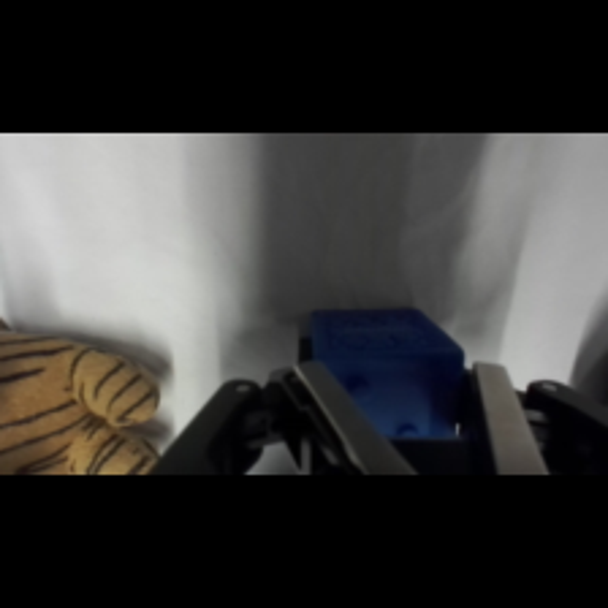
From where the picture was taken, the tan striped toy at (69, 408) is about 149 mm away.
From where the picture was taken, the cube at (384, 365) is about 118 mm away.
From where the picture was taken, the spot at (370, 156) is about 148 mm away.
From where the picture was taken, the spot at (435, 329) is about 134 mm away.
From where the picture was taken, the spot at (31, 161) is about 143 mm away.
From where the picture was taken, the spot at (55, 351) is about 146 mm away.
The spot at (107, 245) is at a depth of 154 mm.
